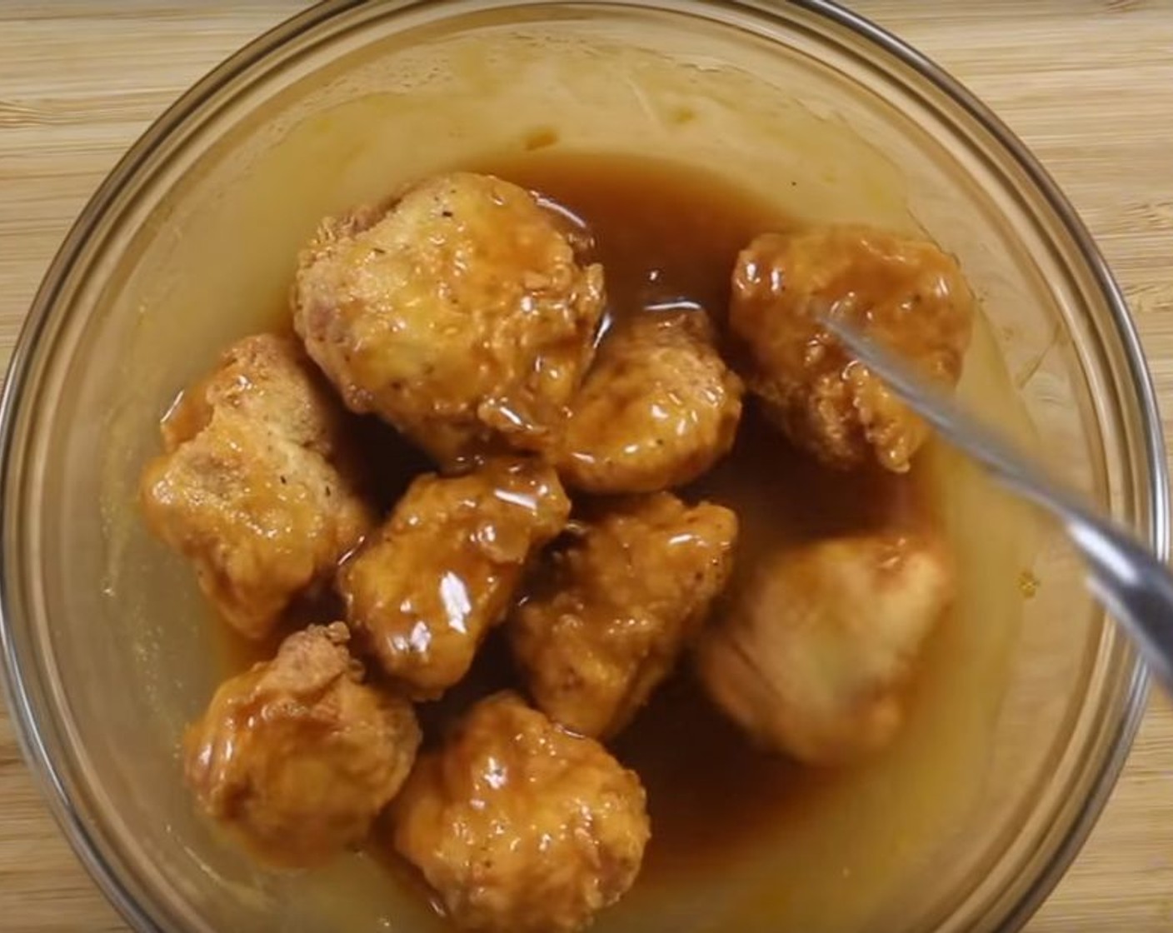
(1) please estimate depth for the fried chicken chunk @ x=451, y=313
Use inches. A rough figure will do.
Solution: The camera is separated from the fried chicken chunk @ x=451, y=313 by 15 in.
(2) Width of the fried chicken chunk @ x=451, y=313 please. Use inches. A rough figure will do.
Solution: Edge to edge, the fried chicken chunk @ x=451, y=313 spans 2 in.
